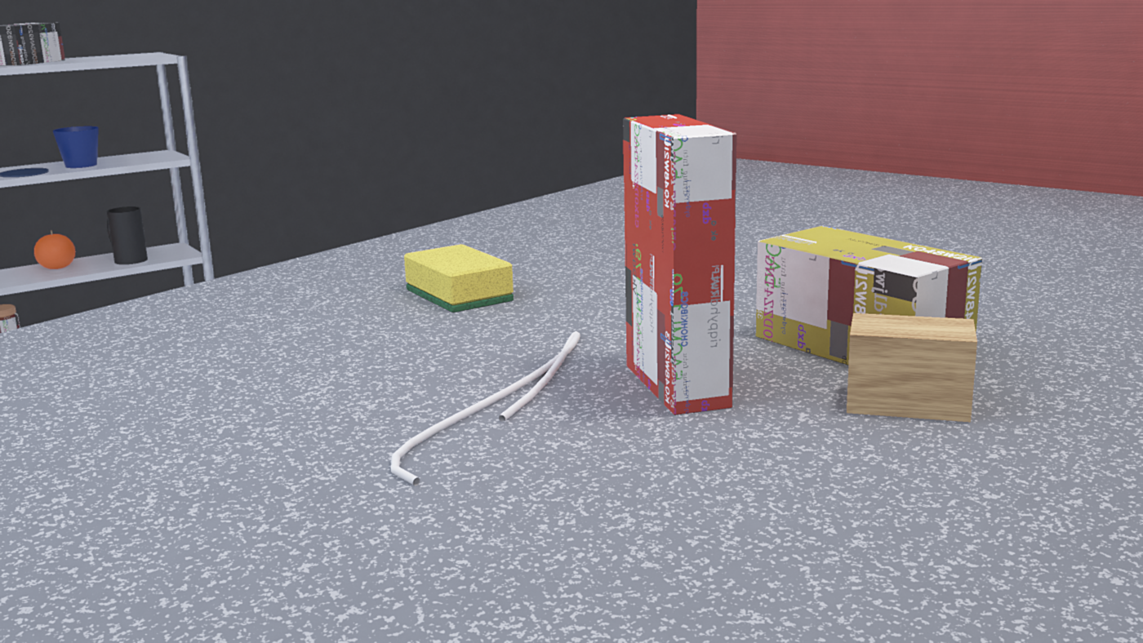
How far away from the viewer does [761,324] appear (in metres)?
0.835

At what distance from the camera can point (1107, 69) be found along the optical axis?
127.4cm

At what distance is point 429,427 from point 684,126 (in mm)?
236

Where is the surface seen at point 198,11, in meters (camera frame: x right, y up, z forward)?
(-1.190, 0.992, 3.665)

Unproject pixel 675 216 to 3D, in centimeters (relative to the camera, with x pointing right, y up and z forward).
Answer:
(6.0, 6.1, 66.4)

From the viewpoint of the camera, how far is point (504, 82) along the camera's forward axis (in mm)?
4348

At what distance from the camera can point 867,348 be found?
2.237 feet

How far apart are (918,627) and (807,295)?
0.353m

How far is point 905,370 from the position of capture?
68.0 cm

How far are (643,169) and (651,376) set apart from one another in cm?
13.2

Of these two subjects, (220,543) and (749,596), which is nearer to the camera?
(749,596)

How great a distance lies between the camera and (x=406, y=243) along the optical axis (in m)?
1.162

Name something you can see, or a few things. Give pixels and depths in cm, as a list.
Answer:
- sponge (459,277): 91.7 cm

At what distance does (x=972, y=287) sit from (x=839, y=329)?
90mm

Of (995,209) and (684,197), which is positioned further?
(995,209)

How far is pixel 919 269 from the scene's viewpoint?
2.402 ft

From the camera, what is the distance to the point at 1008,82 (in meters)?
1.345

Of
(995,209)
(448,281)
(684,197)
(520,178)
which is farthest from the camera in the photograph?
(520,178)
